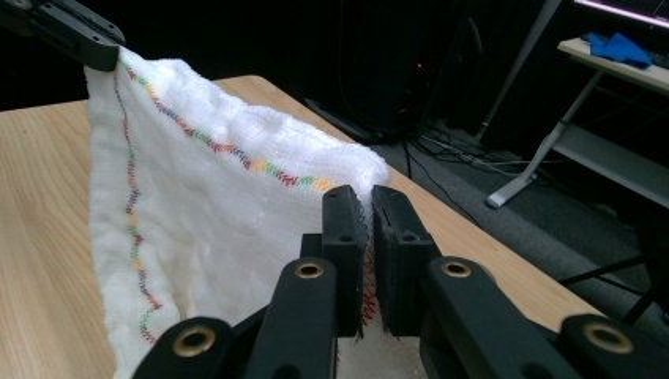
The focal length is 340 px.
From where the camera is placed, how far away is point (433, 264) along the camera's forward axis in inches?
2.84

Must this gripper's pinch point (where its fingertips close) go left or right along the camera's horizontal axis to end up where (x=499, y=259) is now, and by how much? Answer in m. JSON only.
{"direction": "right", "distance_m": 0.199}

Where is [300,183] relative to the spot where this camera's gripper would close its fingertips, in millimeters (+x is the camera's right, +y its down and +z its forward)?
(-21, -11, 17)

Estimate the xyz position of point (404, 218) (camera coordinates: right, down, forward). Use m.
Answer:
(0.018, 0.007, 0.086)

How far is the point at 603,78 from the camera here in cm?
154.4

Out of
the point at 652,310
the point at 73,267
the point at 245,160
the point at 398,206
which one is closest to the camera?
the point at 398,206

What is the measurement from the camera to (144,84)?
0.19 metres

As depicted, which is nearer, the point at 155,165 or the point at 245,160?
the point at 245,160

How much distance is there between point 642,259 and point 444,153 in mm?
1078

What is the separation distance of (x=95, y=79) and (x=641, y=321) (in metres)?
1.70

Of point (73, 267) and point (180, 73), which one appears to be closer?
point (180, 73)

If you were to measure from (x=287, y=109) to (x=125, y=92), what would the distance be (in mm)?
417

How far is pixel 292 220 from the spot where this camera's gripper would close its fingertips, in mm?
32

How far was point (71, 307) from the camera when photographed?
278 mm

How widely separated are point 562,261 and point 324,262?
1693 millimetres

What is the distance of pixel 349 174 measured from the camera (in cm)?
11.9

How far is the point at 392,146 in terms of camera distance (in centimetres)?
185.1

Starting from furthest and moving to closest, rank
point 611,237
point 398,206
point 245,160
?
point 611,237 → point 245,160 → point 398,206

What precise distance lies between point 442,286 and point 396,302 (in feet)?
0.05

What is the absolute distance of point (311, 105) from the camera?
70.99 inches

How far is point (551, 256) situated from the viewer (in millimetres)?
1439

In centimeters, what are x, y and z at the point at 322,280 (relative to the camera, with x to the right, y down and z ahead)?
(-0.2, 1.7, 6.7)

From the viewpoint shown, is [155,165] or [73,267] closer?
[155,165]

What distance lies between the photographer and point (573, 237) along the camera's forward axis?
1.57m

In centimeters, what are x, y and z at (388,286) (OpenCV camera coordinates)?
(1.3, 2.2, 7.9)

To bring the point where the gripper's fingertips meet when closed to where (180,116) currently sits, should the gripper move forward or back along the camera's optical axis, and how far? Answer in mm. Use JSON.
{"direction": "forward", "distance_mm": 68}

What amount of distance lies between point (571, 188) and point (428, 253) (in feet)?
7.12
